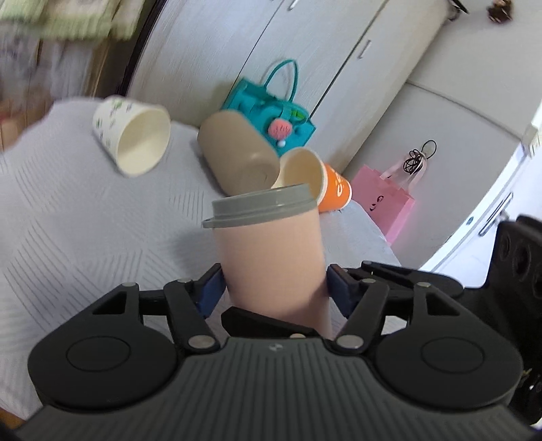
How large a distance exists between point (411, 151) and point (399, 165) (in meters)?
0.077

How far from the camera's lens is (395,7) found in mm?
715

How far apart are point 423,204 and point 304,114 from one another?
547 mm

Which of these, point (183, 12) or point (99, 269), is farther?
point (183, 12)

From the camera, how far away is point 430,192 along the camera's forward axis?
0.812 m

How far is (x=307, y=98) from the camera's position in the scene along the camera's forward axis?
93.2 cm

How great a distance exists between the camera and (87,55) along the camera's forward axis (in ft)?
1.792

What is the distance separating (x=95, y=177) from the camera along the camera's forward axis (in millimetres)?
195

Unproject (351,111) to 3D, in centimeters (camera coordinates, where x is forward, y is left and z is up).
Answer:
(102.6, -33.8, 43.0)

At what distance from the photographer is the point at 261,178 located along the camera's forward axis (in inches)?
11.11

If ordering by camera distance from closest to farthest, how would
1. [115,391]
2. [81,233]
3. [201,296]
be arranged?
1. [115,391]
2. [201,296]
3. [81,233]

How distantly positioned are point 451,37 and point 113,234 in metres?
1.419

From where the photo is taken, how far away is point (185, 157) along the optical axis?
0.992ft

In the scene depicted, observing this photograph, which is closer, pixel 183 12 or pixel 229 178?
pixel 229 178

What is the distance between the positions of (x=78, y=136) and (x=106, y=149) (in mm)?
59

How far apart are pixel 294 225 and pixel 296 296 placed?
3.7 centimetres

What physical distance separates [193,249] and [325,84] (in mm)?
920

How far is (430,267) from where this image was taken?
78.4 centimetres

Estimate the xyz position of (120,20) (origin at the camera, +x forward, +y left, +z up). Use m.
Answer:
(0.479, 0.453, 0.555)

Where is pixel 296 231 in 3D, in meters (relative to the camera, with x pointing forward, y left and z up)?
(0.117, -0.010, -0.010)

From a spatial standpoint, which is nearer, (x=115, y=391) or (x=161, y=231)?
(x=115, y=391)

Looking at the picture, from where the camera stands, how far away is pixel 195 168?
11.77 inches

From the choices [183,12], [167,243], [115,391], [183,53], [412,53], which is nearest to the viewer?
[115,391]
